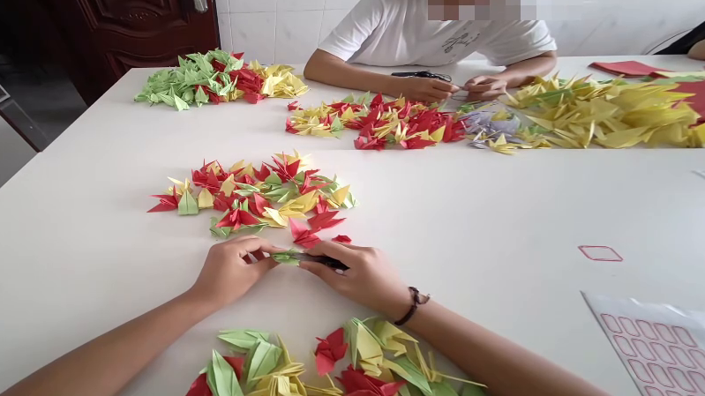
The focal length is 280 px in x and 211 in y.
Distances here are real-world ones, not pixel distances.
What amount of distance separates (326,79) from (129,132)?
55.0cm

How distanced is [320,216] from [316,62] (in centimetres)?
65.8

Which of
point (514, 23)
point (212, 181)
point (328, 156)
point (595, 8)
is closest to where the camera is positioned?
point (212, 181)

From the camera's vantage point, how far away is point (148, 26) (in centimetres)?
115.5

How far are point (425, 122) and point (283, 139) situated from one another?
0.895 ft

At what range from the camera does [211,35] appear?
1.34 m

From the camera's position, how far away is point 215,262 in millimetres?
264

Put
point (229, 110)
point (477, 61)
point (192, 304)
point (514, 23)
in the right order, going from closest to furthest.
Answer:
1. point (192, 304)
2. point (229, 110)
3. point (514, 23)
4. point (477, 61)

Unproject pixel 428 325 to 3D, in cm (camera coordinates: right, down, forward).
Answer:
(5.9, 15.0, 29.6)

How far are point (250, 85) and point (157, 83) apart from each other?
28.5 cm

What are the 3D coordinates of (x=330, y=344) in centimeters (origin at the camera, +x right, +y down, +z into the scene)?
(-2.3, 18.2, 27.9)

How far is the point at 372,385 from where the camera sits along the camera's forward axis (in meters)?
0.24

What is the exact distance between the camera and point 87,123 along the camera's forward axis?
0.47 meters

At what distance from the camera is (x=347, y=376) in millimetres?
267

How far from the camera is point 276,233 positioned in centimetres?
36.4

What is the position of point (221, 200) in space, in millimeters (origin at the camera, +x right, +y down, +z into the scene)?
(-178, 6, 358)

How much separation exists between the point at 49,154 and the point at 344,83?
2.403 feet

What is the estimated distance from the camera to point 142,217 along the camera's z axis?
1.085 feet

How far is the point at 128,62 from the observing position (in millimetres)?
1294

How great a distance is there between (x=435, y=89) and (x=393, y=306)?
2.044 ft

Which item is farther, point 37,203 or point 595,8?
point 595,8

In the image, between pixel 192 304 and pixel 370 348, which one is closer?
pixel 192 304
